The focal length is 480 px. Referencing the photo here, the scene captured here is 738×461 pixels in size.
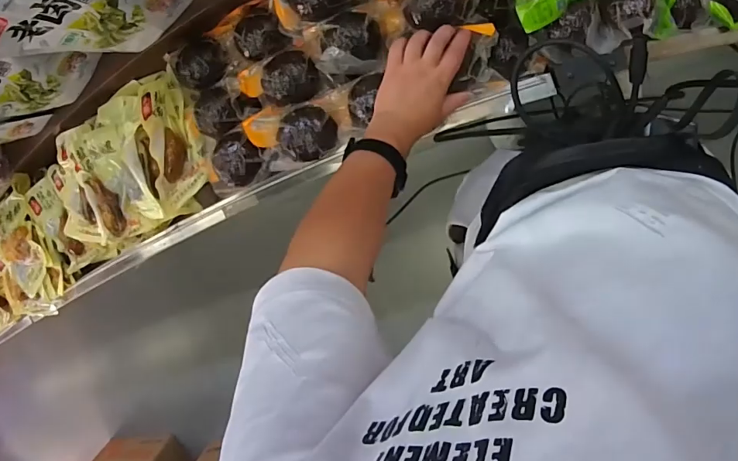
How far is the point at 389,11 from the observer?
1.970ft

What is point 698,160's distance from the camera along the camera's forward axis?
0.981 feet

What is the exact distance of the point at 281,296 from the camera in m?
0.336

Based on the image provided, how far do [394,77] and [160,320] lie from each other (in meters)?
1.467

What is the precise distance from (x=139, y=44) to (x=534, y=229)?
1.912 feet

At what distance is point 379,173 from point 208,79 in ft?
1.180

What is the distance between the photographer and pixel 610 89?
22.54 inches

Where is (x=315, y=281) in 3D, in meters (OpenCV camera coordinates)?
(-0.039, 0.036, 0.342)

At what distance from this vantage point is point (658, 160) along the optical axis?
0.948 ft

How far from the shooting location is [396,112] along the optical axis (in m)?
0.529

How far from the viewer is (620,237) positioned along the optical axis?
250 mm

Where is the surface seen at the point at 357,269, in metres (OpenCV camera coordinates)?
(-0.009, 0.031, 0.378)

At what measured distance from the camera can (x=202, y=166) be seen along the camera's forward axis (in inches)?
28.91

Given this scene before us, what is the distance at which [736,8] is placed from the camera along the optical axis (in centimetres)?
46.2

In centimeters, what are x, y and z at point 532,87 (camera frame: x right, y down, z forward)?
(21.4, -19.9, 59.9)
